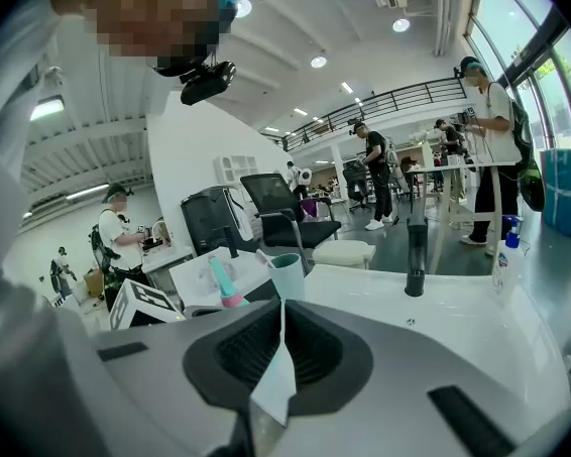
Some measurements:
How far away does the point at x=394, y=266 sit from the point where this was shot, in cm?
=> The camera is 107.0 cm from the point at x=394, y=266.
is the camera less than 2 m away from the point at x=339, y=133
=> No.
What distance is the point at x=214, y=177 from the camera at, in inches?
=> Looks like 110.2 in.
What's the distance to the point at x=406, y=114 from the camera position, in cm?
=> Its depth is about 315.1 cm.
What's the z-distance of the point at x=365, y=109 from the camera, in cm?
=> I'd estimate 411.2 cm.
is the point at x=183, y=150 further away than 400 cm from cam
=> No.
